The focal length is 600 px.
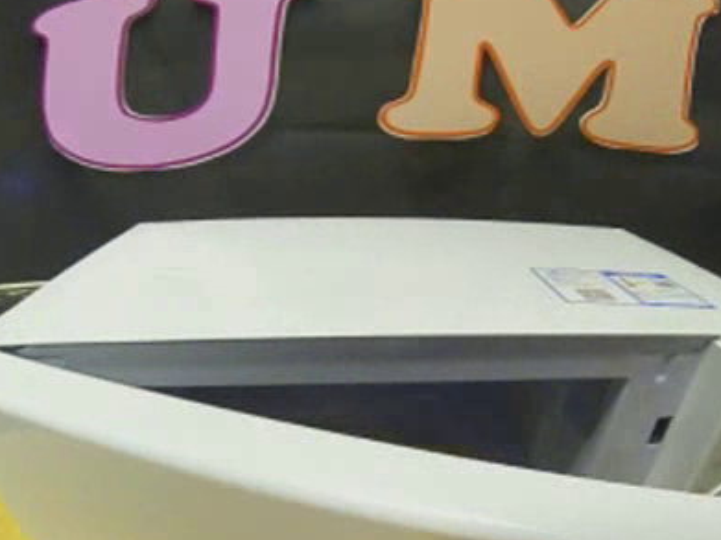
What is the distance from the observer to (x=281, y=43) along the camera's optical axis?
21.09 inches

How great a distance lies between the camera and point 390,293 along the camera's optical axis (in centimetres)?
26.0

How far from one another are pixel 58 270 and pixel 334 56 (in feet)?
1.314

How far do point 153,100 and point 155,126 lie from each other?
0.031 metres

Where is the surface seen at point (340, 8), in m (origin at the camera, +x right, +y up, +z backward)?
(-0.030, 0.290, -0.521)

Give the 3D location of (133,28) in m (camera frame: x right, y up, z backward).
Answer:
(-0.242, 0.292, -0.535)

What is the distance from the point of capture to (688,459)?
238 mm

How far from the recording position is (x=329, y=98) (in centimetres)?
55.7

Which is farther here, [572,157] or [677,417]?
[572,157]

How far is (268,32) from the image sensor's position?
0.531 metres

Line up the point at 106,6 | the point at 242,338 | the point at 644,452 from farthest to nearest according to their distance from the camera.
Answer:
the point at 106,6 > the point at 644,452 > the point at 242,338

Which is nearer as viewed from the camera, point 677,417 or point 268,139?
point 677,417

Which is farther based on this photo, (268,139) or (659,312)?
(268,139)

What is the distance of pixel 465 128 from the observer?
0.564 meters

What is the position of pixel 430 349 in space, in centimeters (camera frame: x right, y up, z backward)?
(2.6, -3.4, -21.9)

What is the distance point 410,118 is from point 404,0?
137mm

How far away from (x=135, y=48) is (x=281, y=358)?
492 mm

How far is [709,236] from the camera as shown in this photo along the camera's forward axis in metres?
0.615

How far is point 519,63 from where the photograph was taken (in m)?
0.536

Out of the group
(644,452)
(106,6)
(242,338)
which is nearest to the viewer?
(242,338)

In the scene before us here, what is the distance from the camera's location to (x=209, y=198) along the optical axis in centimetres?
60.3

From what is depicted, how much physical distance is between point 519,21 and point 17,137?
1.774 feet

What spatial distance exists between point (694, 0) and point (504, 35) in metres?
0.225
